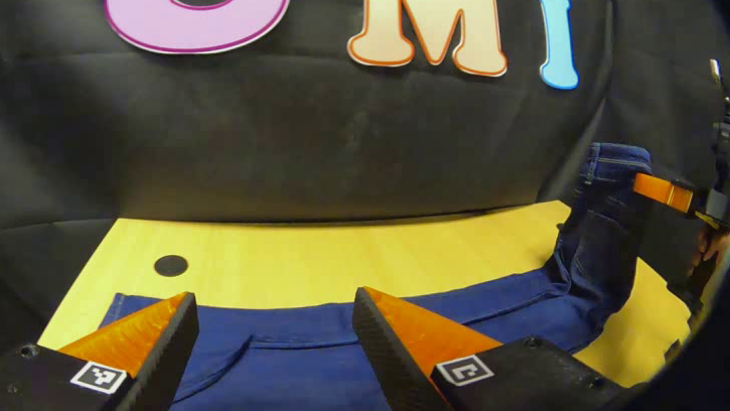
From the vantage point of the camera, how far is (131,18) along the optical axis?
0.211m

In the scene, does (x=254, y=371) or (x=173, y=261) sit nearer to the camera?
(x=254, y=371)

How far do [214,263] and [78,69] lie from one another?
1.096 ft

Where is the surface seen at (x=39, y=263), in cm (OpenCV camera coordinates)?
(-54.7, 15.2, 34.2)

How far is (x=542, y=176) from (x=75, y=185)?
2.710 feet

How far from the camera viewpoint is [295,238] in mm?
468

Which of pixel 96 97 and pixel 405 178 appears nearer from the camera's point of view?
pixel 96 97

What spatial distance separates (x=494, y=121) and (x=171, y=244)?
0.524m

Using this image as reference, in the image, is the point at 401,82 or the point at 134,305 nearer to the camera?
the point at 134,305

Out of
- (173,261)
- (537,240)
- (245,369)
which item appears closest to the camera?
(245,369)

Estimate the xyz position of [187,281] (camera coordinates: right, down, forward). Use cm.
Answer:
(-20.6, 11.3, 33.9)

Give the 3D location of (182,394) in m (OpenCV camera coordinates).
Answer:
(-0.138, 0.199, 0.206)

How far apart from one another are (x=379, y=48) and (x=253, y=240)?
34.1 centimetres

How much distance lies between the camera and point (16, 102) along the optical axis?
0.202 metres

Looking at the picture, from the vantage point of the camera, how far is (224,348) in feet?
0.878

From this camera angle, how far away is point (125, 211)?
0.388m

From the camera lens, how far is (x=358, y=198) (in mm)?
491

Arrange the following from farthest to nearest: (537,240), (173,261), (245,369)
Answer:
1. (537,240)
2. (173,261)
3. (245,369)

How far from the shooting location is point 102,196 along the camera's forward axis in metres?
0.356

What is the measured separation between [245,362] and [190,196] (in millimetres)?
275

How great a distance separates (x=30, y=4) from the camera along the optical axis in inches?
5.26

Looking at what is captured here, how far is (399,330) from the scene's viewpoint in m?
0.112
